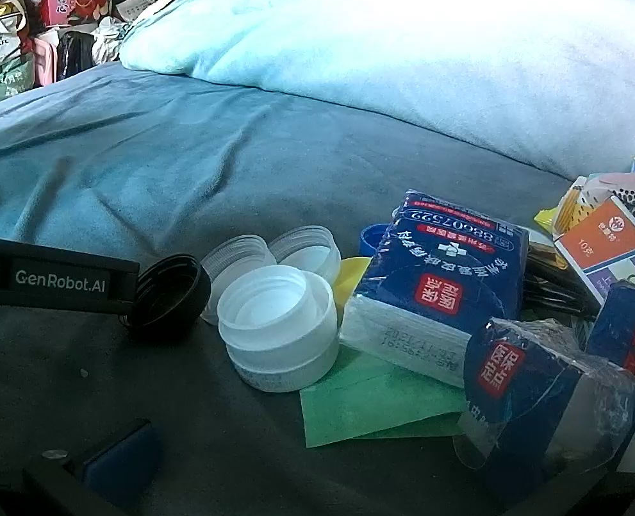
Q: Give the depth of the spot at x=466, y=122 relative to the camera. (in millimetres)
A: 438 mm.
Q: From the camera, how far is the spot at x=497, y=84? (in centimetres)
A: 40.8 cm.
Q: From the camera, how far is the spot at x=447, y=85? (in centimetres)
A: 44.2 cm.
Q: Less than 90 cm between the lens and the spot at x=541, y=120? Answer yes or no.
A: Yes.
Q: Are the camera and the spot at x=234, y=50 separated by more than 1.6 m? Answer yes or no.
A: No.
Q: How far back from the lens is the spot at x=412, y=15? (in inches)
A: 18.2 in.
